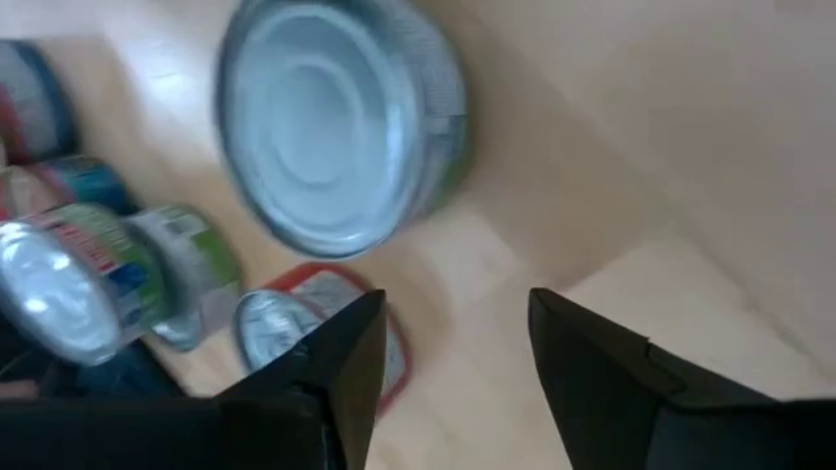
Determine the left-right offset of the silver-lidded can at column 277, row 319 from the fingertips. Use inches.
left 2.8
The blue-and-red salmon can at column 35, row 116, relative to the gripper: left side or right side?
left
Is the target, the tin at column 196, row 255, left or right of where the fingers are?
left
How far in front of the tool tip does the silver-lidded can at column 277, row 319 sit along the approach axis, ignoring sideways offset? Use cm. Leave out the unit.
6.7
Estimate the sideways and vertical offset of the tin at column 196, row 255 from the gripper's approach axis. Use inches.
left 4.9, then down 1.3
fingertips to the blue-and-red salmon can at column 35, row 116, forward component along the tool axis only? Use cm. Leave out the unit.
16.9
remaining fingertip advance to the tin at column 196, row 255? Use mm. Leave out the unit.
109
